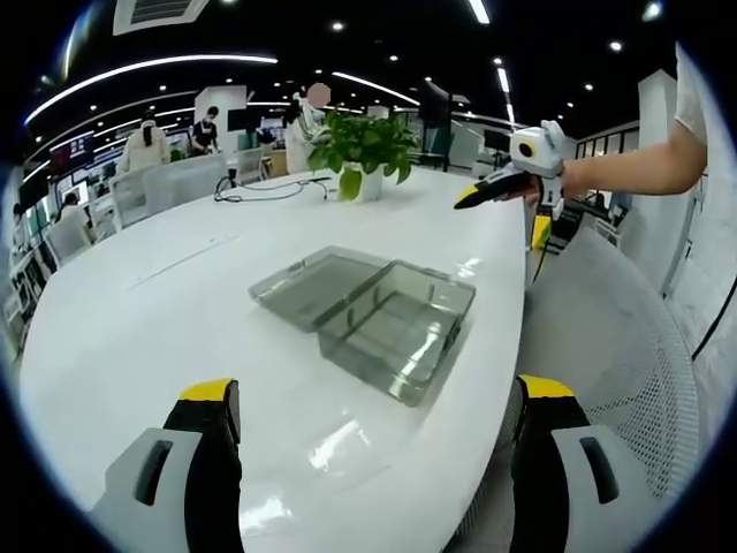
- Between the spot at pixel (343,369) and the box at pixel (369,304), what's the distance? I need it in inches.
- Around 3.6 in.
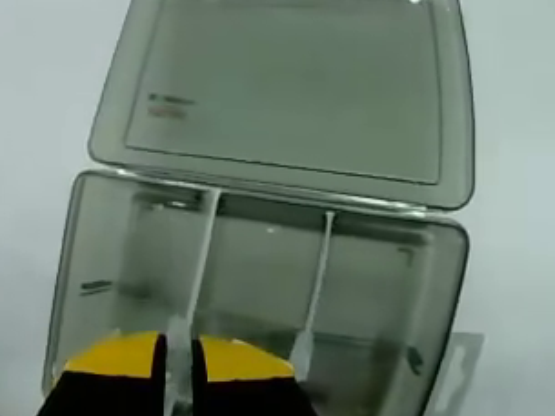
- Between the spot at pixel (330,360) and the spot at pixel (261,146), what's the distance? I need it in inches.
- Around 4.0 in.
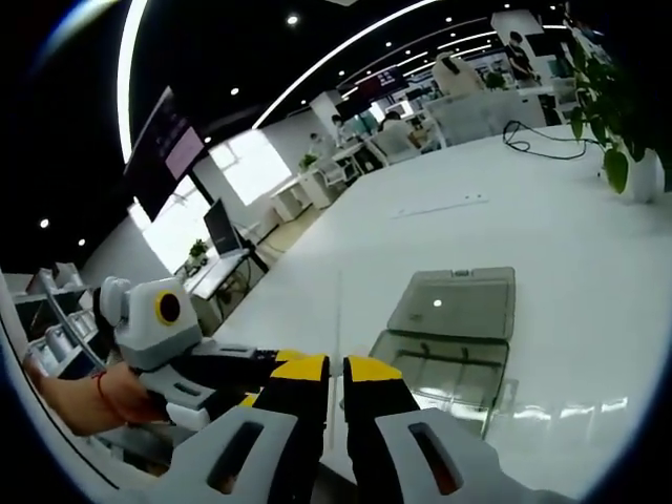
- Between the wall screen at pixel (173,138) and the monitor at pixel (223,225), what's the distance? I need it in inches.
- Around 17.0 in.
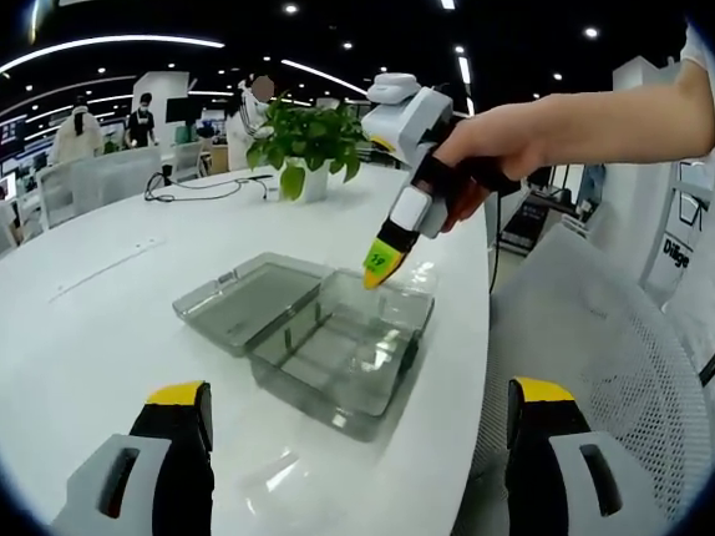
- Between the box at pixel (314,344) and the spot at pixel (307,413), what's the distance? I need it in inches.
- Around 3.2 in.
